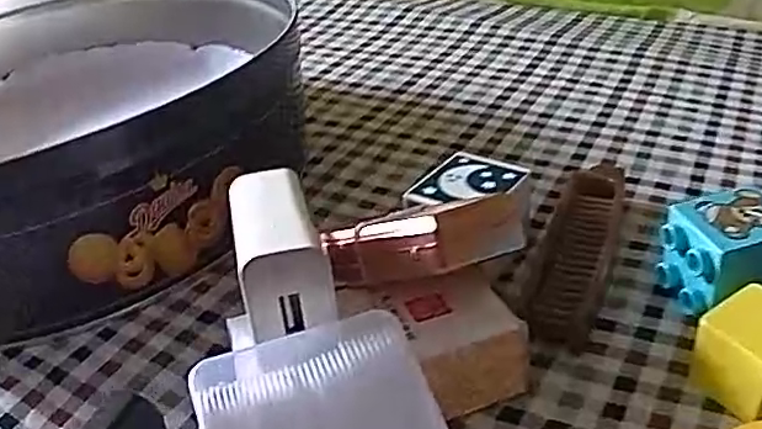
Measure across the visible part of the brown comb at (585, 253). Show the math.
Physical size ≈ 2.7 cm
Endpoints: (538, 238), (612, 263)
Apparent size = √((612 - 538)² + (263 - 238)²) = 78 px
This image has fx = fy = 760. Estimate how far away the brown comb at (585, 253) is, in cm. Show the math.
Depth = focal length × physical size / apparent size = 760 × 2.7 / 78 = 26.3 cm
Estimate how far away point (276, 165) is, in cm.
29.9
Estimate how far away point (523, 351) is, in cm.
20.8
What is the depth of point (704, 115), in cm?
38.2
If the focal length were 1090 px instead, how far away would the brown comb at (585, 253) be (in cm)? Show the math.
Depth = focal length × physical size / apparent size = 1090 × 2.7 / 78 = 37.7 cm
